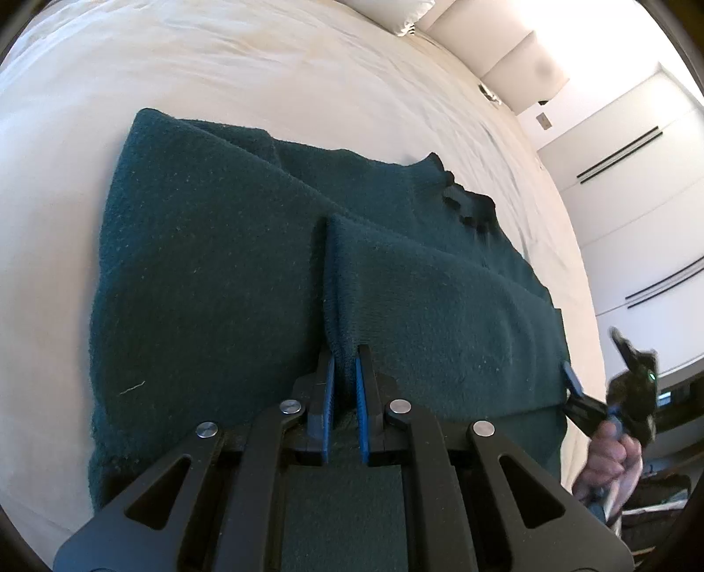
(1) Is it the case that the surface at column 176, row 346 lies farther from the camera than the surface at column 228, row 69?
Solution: No
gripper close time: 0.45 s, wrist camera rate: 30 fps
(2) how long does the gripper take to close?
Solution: the gripper takes 0.45 s to close.
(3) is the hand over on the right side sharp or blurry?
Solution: a bit blurry
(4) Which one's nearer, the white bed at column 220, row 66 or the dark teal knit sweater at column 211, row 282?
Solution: dark teal knit sweater
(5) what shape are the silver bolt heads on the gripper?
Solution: round
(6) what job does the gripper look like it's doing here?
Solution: folding a garment
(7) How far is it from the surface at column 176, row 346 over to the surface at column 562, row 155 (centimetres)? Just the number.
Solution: 277.8
